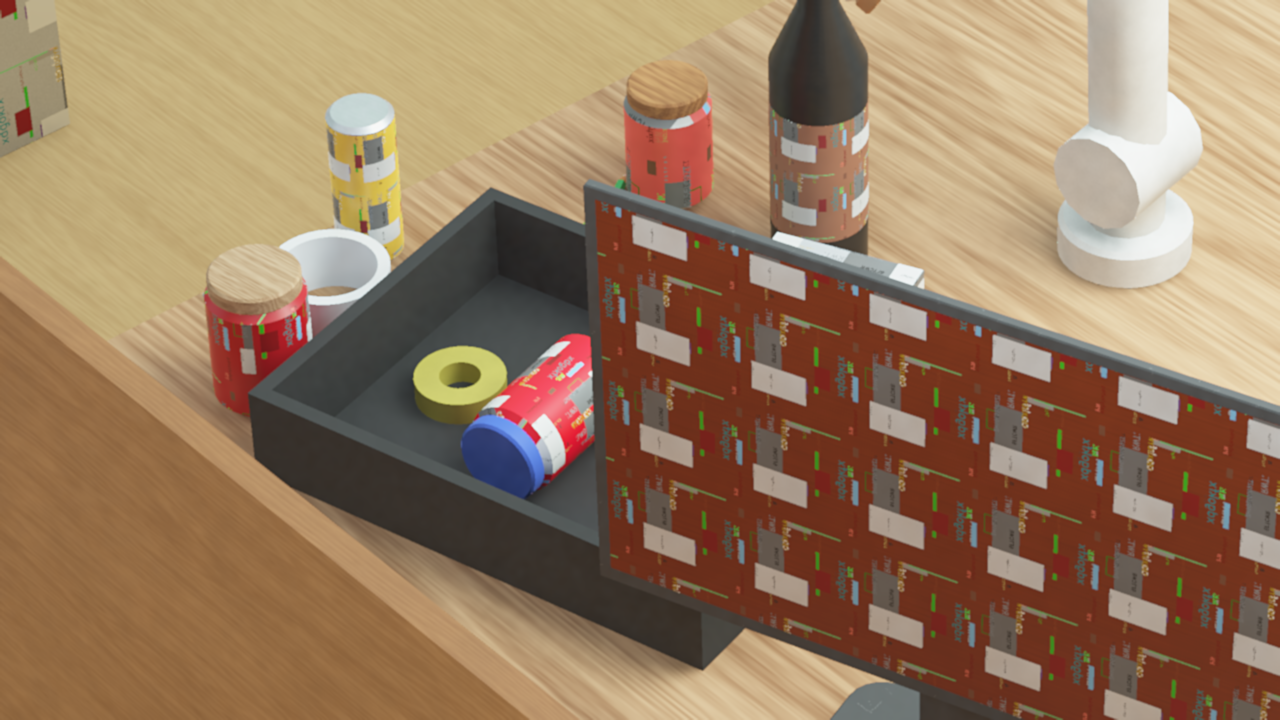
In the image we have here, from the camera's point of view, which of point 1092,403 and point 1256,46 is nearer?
point 1092,403

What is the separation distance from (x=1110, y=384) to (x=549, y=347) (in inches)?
31.10

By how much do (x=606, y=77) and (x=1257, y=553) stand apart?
226.4 centimetres

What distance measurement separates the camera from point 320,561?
2.64m

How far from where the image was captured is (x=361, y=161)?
3612mm

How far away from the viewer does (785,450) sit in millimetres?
3069

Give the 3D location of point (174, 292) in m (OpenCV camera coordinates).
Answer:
(-0.475, -0.069, 4.811)

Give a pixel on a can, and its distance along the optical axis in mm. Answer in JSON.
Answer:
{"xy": [365, 169], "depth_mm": 3617}

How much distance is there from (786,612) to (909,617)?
9.9 cm

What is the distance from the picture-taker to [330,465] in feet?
11.26

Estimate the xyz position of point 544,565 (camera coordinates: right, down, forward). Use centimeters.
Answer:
(-6.8, 14.6, 334.6)

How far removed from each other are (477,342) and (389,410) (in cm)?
10.2

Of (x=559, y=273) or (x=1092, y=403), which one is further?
(x=559, y=273)

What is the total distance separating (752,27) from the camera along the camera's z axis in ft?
12.87

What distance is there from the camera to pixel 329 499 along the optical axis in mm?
3454

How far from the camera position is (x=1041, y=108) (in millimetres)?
3820

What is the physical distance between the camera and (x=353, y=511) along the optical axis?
11.301 ft
